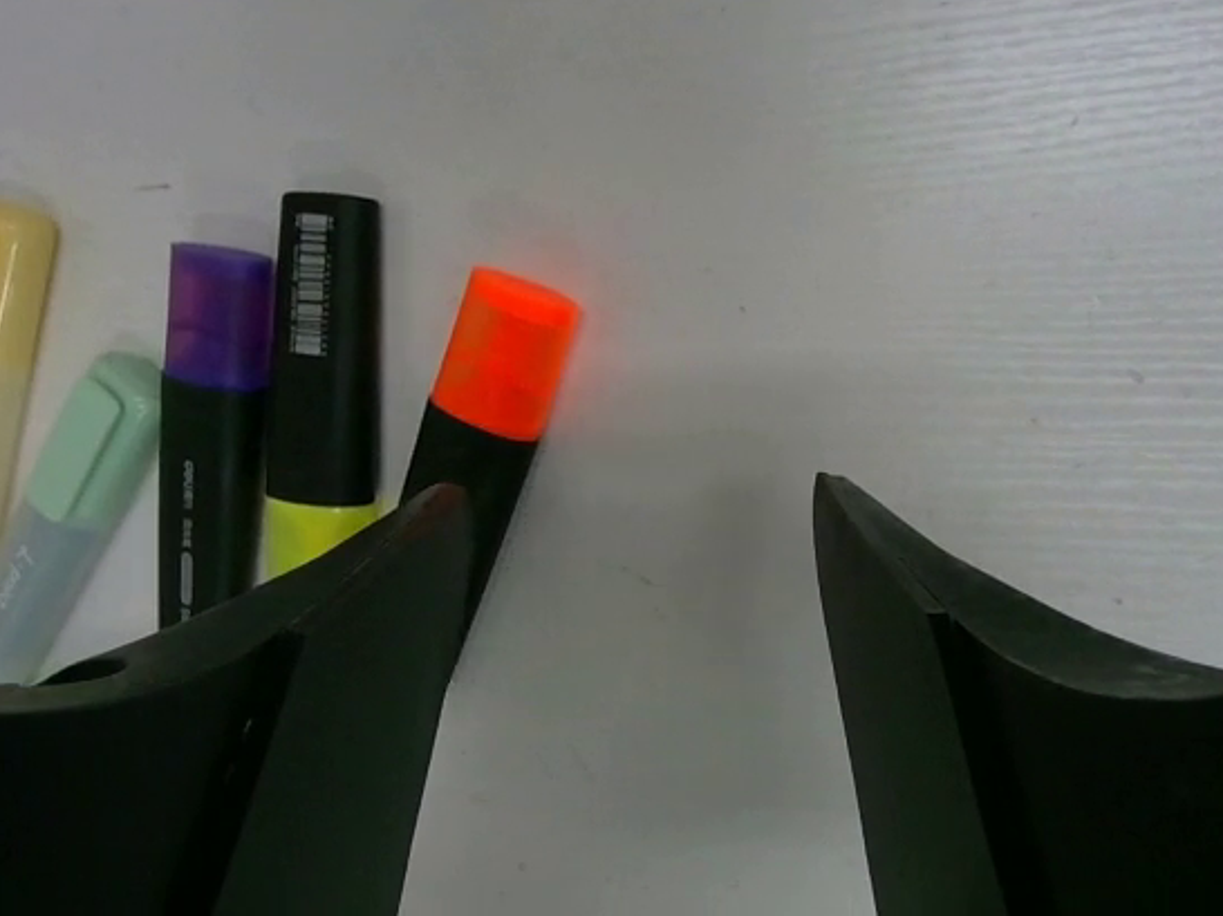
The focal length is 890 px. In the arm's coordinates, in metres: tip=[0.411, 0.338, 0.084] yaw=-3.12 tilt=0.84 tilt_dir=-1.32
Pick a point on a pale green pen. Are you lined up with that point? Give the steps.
Pale green pen: at (97, 455)
Where the gripper would land, going straight down: (706, 456)
Error right in the picture ≈ -0.152 m
Error up in the picture ≈ -0.001 m
Picture right, in the arm's axes = (cos(yaw), sin(yaw)) = (cos(-3.12), sin(-3.12)) = (-1.000, -0.022)
Picture up, in the arm's axes = (-sin(yaw), cos(yaw)) = (0.022, -1.000)
Move = error right × picture right + error up × picture up = -0.152 × (-1.000, -0.022) + (-0.001) × (0.022, -1.000) = (0.152, 0.004) m
Goal = tip + move = (0.411, 0.338) + (0.152, 0.004) = (0.563, 0.342) m
Distance to move = √(0.152² + 0.004²) = 0.152 m
Lined up (within 0.02 m)? 0.152 ≥ 0.02, so no
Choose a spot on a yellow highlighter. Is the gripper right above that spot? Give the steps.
Yellow highlighter: at (3, 238)
Where the gripper would land, going straight down: (706, 456)
Error right in the picture ≈ -0.175 m
Error up in the picture ≈ 0.054 m
Picture right, in the arm's axes = (cos(yaw), sin(yaw)) = (cos(-3.12), sin(-3.12)) = (-1.000, -0.022)
Picture up, in the arm's axes = (-sin(yaw), cos(yaw)) = (0.022, -1.000)
Move = error right × picture right + error up × picture up = -0.175 × (-1.000, -0.022) + 0.054 × (0.022, -1.000) = (0.176, -0.050) m
Goal = tip + move = (0.411, 0.338) + (0.176, -0.050) = (0.587, 0.288) m
Distance to move = √(0.176² + (-0.050)²) = 0.183 m
Lined up (within 0.02 m)? 0.183 ≥ 0.02, so no
